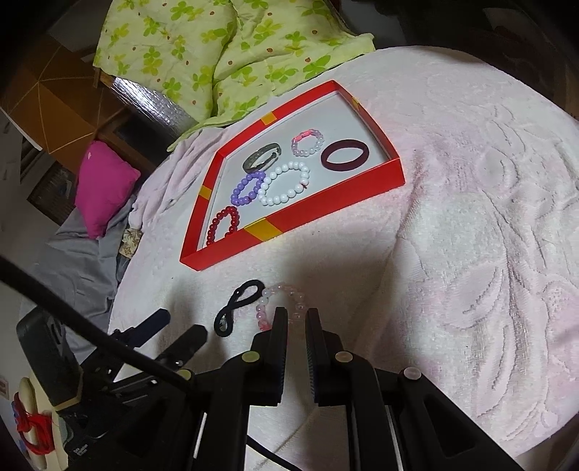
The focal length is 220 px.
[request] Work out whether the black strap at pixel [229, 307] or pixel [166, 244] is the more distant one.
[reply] pixel [166, 244]
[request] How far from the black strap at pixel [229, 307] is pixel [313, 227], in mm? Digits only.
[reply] 111
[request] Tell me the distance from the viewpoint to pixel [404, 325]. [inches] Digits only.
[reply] 4.8
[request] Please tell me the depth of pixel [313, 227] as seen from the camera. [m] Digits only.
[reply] 0.199
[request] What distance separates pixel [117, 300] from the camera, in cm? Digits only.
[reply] 55.5
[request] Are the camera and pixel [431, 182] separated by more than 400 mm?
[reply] No.
